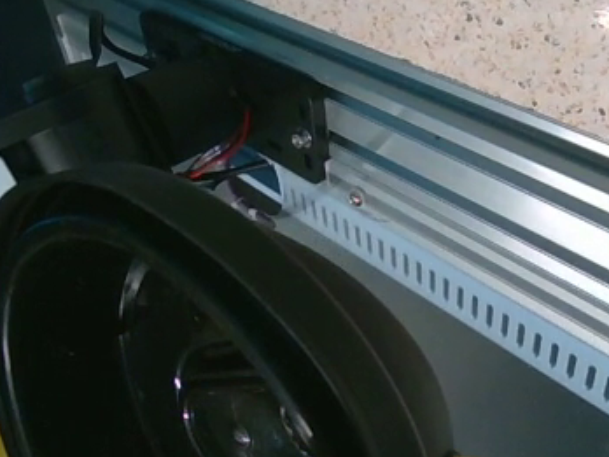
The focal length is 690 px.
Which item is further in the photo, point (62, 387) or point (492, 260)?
point (492, 260)

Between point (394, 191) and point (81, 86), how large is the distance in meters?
0.185

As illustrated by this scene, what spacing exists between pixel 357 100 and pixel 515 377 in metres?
0.187

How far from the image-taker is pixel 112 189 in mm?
81

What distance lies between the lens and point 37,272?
0.110m

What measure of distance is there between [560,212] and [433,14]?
0.357ft

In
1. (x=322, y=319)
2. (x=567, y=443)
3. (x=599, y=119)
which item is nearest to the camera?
(x=322, y=319)

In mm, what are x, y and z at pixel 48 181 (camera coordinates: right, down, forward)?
(-33, -6, 96)

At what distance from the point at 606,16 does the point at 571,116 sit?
4.6cm

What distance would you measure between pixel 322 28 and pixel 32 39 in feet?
1.445

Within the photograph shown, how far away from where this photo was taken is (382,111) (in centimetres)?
37.8

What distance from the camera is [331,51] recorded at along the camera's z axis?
1.270 ft

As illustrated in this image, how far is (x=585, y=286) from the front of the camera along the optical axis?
313mm

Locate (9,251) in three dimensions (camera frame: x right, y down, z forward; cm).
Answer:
(-4.3, 0.3, 10.8)

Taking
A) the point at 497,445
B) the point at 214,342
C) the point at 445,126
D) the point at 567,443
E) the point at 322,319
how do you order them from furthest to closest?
the point at 497,445
the point at 567,443
the point at 445,126
the point at 214,342
the point at 322,319

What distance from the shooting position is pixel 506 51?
0.946ft

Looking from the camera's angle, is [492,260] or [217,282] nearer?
[217,282]

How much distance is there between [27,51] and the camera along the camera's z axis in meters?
0.719

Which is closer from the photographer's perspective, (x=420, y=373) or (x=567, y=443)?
(x=420, y=373)

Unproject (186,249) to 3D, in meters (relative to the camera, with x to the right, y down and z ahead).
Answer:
(-0.012, 0.002, 0.077)

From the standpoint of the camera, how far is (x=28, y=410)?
12.4cm

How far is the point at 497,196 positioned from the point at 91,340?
0.820ft

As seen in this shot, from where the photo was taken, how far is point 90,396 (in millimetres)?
128
